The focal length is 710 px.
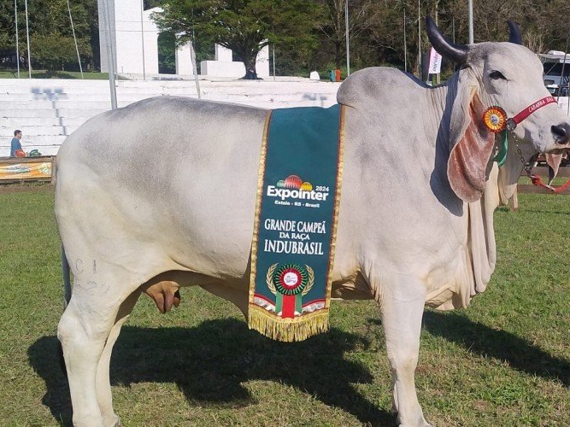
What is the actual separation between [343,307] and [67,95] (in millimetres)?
32132

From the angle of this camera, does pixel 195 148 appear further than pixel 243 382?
No

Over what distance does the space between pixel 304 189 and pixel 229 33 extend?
47.9m

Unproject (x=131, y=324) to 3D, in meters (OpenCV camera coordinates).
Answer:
(-1.47, 1.07, 6.82)

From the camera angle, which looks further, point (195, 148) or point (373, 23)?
point (373, 23)

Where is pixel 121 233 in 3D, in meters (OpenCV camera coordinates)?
(-0.96, 0.12, 4.19)

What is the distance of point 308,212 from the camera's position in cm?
397

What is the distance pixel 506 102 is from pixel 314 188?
3.68ft

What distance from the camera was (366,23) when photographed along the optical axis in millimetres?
53042

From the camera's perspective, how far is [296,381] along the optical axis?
17.8 ft

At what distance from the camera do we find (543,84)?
380 cm

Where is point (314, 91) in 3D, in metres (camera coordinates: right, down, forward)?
(1.76, -7.18, 42.07)

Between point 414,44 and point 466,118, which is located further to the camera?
point 414,44

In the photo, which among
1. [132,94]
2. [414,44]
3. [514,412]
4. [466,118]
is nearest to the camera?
[466,118]

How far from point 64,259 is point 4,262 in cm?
537

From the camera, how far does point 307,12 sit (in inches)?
2006

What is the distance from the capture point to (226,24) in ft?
165

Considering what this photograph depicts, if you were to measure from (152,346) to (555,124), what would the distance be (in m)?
3.98

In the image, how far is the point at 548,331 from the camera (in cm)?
625

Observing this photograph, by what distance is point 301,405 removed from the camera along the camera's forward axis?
4.94 m

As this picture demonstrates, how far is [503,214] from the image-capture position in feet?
43.5

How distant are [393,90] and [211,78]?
49799 mm

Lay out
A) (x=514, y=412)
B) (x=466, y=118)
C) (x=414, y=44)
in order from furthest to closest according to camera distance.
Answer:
(x=414, y=44) > (x=514, y=412) > (x=466, y=118)
